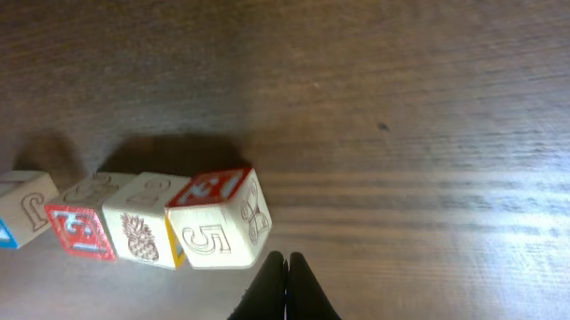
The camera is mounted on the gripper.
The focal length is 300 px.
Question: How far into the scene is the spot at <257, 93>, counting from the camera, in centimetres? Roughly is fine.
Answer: 12 cm

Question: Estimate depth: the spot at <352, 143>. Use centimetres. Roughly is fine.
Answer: 12 cm

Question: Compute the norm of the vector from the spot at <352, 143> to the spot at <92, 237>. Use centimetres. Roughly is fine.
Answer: 12 cm

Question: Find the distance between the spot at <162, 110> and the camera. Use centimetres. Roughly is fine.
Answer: 13 cm

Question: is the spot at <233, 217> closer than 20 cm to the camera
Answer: Yes

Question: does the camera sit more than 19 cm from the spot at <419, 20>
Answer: No

